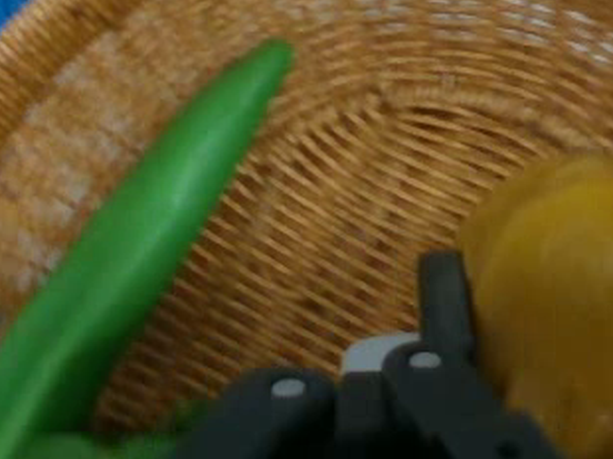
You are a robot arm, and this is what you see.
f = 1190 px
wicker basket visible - Yes
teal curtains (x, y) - Teal curtains not found
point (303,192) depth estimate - 371 mm
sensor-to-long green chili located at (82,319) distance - 344 mm
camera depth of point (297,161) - 371 mm
